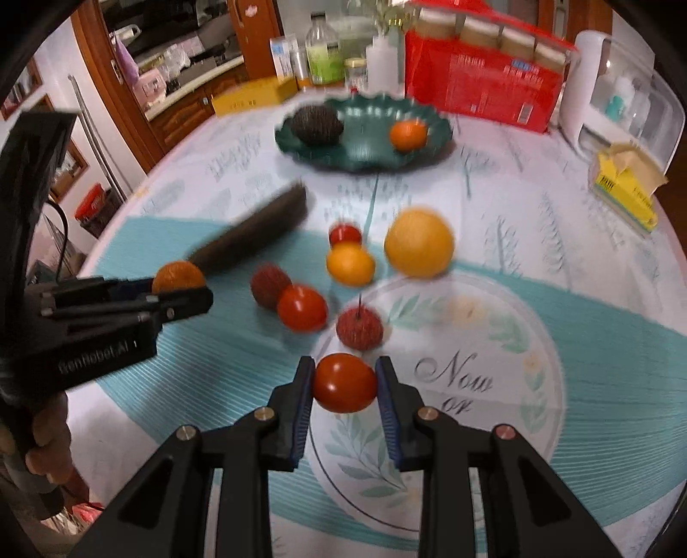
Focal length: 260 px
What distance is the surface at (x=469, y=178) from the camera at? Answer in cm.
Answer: 25.3 cm
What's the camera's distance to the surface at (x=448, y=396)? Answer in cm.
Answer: 15.6 cm
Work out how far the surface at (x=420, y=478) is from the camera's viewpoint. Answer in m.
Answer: 0.132 m
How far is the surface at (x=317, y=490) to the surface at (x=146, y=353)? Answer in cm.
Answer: 13.2 cm
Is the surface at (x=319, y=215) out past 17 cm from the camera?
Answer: yes
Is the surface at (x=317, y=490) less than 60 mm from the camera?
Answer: no
